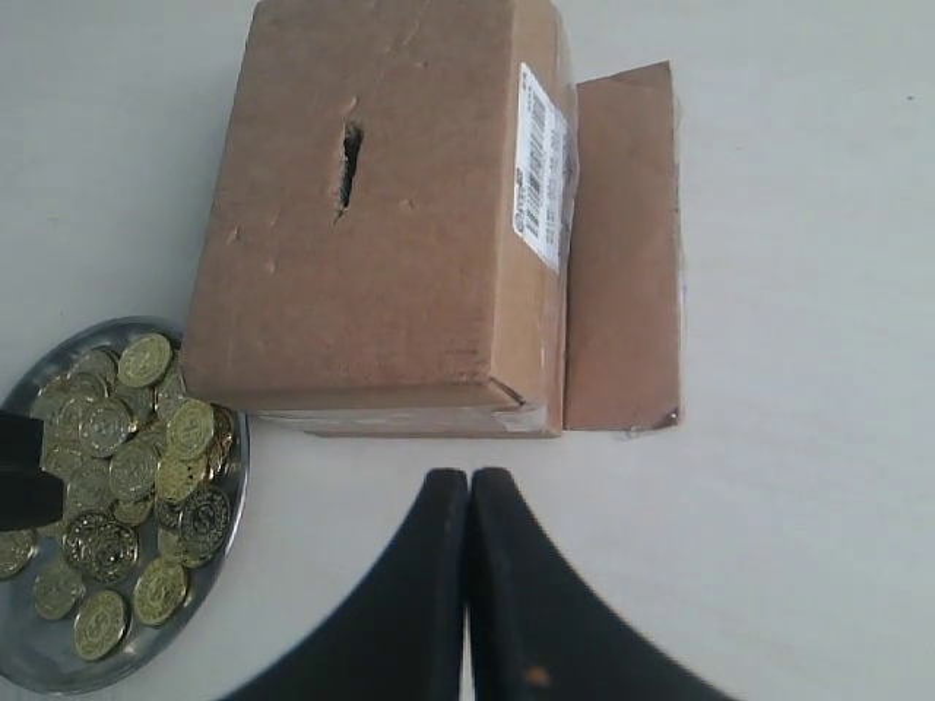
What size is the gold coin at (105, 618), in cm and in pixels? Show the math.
True size ≈ 3.5 cm
Opposite edges: (76, 648), (123, 601)
Size in pixels = √((123 − 76)² + (648 − 601)²) = 66 px
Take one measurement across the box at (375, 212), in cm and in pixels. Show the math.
True size ≈ 15.2 cm
Opposite edges: (214, 203), (568, 224)
Size in pixels = √((568 − 214)² + (224 − 203)²) = 355 px
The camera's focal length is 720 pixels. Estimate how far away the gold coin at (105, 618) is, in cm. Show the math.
Depth = focal length × true size ÷ size in pixels = 720 × 3.5 ÷ 66 = 38.2 cm
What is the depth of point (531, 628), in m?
0.072
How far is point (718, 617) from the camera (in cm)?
28.3
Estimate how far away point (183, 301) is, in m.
0.440
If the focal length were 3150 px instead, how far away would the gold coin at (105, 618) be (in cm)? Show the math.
Depth = focal length × true size ÷ size in pixels = 3150 × 3.5 ÷ 66 = 167.0 cm
